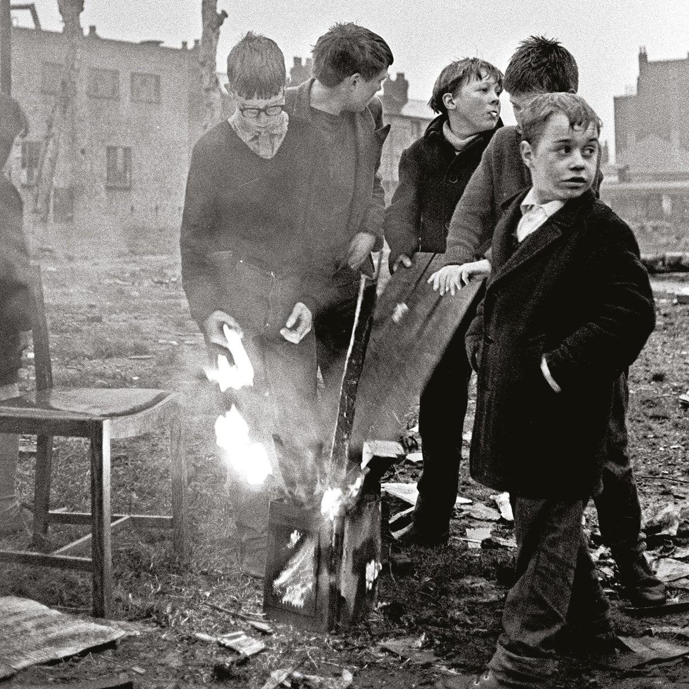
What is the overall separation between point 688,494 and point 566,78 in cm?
264

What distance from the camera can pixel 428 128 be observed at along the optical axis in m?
4.44

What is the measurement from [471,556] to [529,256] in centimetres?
186

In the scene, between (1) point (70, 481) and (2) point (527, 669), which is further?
(1) point (70, 481)

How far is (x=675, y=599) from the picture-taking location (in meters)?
3.87

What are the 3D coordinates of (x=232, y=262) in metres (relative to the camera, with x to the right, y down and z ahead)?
(-0.49, -0.36, 4.11)

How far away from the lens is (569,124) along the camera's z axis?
304 cm

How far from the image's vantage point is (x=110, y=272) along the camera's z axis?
62.6 feet

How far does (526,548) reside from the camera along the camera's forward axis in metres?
3.10

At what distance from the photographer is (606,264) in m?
2.95

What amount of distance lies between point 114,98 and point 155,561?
3631 centimetres

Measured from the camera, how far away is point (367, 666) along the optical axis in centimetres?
327

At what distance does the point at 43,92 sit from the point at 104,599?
3644cm

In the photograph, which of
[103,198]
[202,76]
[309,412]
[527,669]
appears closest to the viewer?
[527,669]

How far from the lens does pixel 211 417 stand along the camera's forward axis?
6926 mm

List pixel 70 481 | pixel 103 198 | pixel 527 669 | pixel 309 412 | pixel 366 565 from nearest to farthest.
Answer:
pixel 527 669 < pixel 366 565 < pixel 309 412 < pixel 70 481 < pixel 103 198

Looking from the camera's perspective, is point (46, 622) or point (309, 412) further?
point (309, 412)

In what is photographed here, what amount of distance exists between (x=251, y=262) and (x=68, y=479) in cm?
204

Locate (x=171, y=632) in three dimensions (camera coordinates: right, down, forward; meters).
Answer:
(-0.64, 1.07, 3.50)

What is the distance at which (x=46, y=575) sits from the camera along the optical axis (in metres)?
4.12

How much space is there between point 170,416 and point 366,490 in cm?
106

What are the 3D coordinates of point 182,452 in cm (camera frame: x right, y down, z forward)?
(-74, 50, 432)

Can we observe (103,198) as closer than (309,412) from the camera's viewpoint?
No
